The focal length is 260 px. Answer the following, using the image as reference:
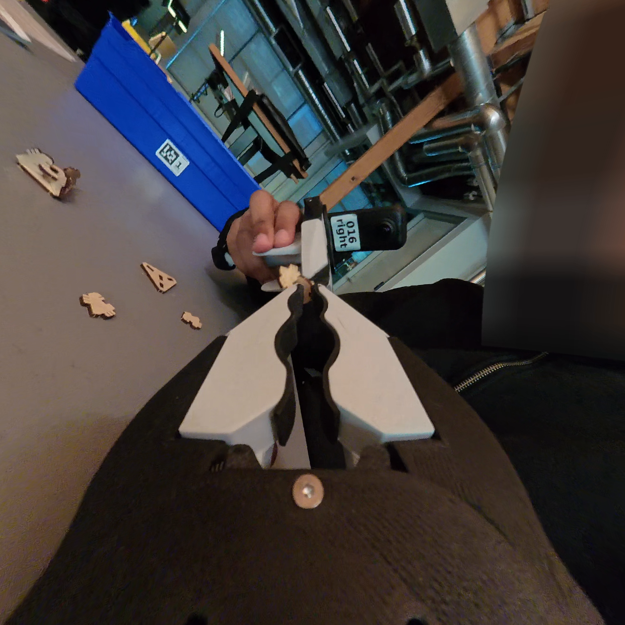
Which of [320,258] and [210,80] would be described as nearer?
[320,258]

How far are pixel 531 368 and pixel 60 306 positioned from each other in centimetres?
33.5

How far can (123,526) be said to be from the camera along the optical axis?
0.151 ft

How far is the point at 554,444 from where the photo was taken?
0.185 meters

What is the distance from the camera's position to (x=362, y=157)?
8.904ft

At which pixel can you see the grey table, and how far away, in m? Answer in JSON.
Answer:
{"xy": [84, 355], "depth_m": 0.122}

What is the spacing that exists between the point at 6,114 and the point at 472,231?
359.0 cm

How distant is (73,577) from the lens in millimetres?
43

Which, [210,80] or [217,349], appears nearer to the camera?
[217,349]

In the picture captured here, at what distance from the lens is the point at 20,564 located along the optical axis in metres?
0.071

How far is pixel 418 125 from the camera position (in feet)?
8.674

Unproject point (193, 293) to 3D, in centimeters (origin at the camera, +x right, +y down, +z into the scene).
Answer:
(-11.2, -1.8, 24.6)

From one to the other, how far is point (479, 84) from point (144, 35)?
5.137 m

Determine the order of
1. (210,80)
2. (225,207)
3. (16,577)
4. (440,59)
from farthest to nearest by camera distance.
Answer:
(440,59) → (210,80) → (225,207) → (16,577)

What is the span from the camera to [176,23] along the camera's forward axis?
2756 millimetres

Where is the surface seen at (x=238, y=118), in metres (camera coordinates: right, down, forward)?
(-0.393, -1.032, 1.392)

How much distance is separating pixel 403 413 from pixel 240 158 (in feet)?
9.254

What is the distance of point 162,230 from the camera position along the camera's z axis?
0.281 metres
